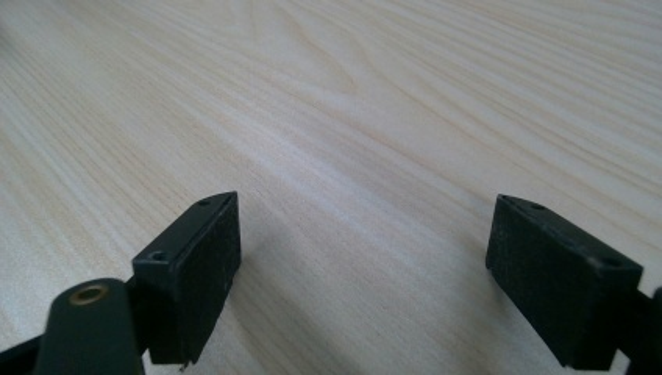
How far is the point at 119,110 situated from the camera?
0.442 ft

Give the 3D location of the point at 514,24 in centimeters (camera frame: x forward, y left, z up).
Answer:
(16.0, -8.8, 7.8)

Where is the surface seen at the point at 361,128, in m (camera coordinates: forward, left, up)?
(0.130, -0.012, 0.022)

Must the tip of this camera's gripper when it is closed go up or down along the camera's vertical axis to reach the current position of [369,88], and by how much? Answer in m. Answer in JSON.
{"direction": "up", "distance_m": 0.048}

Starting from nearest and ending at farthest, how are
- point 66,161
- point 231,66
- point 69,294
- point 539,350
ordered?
point 69,294, point 539,350, point 66,161, point 231,66

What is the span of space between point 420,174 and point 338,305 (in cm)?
5.4

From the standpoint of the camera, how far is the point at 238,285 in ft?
0.333

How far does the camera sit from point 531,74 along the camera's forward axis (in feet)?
0.474

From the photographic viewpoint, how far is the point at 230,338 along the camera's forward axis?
0.094m

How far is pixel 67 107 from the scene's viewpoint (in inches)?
5.33

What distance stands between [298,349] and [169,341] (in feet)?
0.138

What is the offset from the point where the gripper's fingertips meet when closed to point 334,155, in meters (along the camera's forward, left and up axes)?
(0.012, 0.007, 0.018)

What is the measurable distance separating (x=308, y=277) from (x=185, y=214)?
1.72 inches

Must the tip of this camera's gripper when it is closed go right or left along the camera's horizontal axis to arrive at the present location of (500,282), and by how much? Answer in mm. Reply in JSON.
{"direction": "right", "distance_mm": 40}

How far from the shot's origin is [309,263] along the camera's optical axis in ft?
0.343

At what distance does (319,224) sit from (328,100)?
54mm

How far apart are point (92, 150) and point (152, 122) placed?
0.023 meters

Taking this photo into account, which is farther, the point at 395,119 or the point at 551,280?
the point at 395,119

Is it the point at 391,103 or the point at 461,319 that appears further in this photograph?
the point at 391,103

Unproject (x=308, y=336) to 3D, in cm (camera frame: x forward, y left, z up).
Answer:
(9.4, 0.6, -4.2)

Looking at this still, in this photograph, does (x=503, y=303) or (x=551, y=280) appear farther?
(x=503, y=303)

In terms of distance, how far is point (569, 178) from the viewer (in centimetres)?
11.9

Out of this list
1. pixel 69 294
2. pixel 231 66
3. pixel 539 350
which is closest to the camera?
pixel 69 294

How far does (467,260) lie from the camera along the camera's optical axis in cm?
10.6

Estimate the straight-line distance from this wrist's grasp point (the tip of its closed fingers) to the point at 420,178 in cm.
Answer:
2.6

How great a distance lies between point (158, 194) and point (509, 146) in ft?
0.419

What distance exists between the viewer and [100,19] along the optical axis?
16.3 cm
